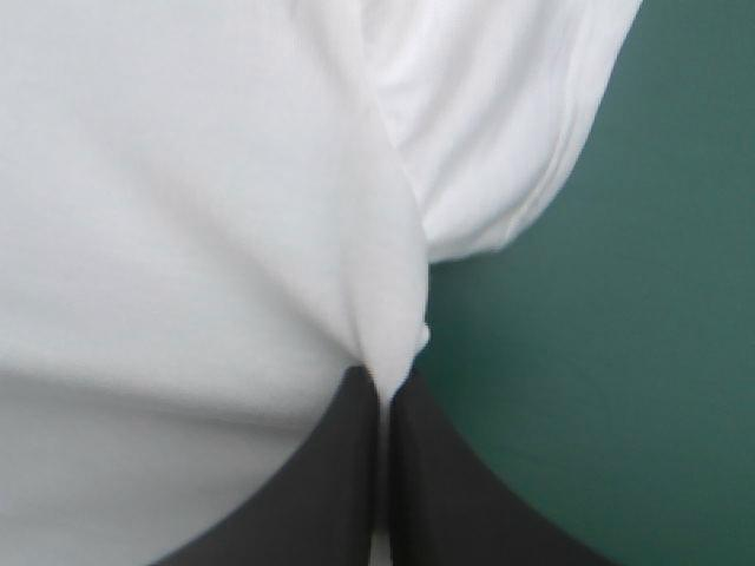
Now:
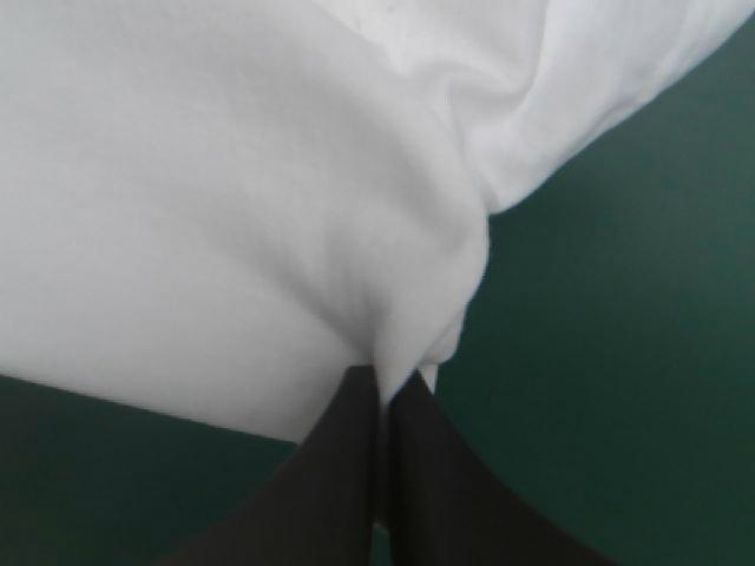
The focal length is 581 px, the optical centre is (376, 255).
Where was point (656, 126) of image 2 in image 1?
hidden
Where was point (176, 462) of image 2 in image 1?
out of view
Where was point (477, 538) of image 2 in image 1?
on the gripper
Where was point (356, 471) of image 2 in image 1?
on the gripper
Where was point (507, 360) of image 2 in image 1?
out of view
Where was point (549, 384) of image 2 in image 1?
out of view
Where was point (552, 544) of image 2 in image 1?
on the gripper
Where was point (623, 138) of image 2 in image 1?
hidden
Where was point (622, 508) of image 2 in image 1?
out of view
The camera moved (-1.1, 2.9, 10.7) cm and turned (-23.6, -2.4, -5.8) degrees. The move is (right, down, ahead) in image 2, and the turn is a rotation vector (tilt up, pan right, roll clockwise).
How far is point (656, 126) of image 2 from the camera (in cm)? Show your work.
In image 1: hidden, so can't triangulate
Depth ≈ 14.1 cm
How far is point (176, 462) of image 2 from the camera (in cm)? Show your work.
In image 1: out of view, so can't triangulate
Depth ≈ 19.8 cm
